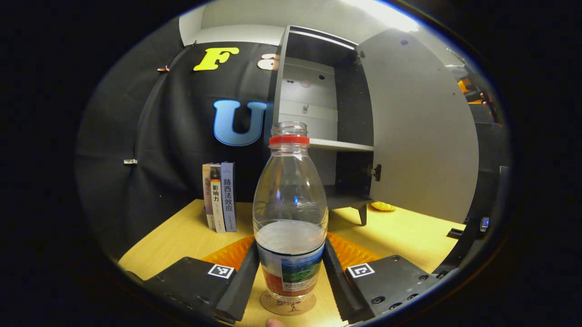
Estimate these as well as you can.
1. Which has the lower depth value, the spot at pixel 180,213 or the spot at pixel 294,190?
the spot at pixel 294,190
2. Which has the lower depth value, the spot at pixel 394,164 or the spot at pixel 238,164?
the spot at pixel 394,164
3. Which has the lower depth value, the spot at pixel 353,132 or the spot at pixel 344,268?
the spot at pixel 344,268
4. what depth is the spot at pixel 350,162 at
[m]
about 0.552 m
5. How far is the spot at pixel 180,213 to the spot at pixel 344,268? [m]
about 0.625 m
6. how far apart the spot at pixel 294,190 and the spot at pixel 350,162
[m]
about 0.516 m
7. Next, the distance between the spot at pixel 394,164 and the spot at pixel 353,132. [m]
about 0.264 m
